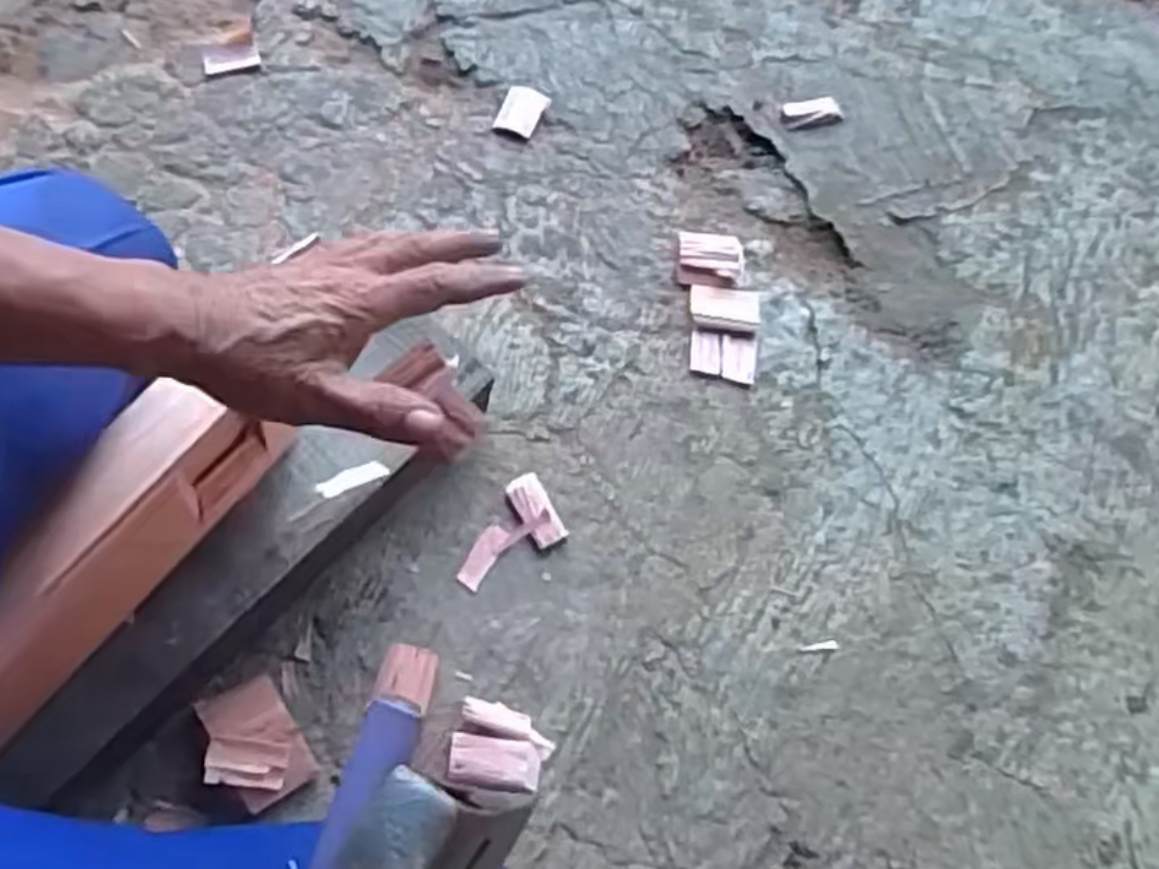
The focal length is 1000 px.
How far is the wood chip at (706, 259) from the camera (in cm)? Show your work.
Edges: (676, 259), (744, 259)
Real size ≈ 5.5 cm
Size in pixels = 744 - 676 = 68 px
Distance = focal length · real size / size in pixels = 1000 · 5.5 / 68 = 80.9 cm
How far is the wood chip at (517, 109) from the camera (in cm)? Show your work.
Edges: (533, 88), (510, 134)
Real size ≈ 4.4 cm
Size in pixels = √((533 - 510)² + (134 - 88)²) = 51 px
Distance = focal length · real size / size in pixels = 1000 · 4.4 / 51 = 86.3 cm
